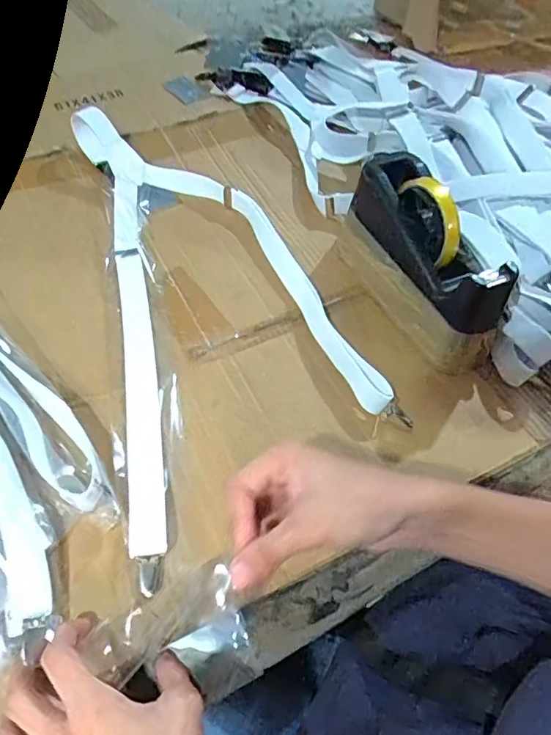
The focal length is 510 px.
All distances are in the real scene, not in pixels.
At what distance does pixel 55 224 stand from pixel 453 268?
428 millimetres

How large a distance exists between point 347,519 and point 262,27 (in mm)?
831

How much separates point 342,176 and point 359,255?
0.570 feet

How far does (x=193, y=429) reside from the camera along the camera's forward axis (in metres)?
0.439

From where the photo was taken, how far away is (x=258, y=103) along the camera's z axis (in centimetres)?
69.7

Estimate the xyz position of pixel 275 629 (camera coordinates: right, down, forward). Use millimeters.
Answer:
(0, 191, 374)

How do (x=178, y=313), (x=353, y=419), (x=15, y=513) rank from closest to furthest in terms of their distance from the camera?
1. (x=15, y=513)
2. (x=353, y=419)
3. (x=178, y=313)

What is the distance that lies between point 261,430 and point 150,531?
0.124m

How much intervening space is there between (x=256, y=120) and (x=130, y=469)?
1.661 ft

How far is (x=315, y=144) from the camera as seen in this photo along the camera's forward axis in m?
0.655

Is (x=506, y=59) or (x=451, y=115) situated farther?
(x=506, y=59)

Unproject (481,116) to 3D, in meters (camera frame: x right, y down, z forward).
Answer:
(0.251, -0.304, 0.623)

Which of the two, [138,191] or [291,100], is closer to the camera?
[138,191]

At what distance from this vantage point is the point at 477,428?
18.12 inches

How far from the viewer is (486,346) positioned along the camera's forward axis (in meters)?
0.472

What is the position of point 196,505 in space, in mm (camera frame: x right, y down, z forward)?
(-62, 109, 406)

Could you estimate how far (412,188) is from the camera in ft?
1.540

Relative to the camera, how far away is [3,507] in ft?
1.169

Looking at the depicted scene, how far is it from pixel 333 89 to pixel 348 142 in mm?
132

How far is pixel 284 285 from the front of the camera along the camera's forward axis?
1.758ft

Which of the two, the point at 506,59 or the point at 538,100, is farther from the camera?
the point at 506,59

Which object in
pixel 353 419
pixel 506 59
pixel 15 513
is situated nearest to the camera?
pixel 15 513

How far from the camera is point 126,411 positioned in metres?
0.441
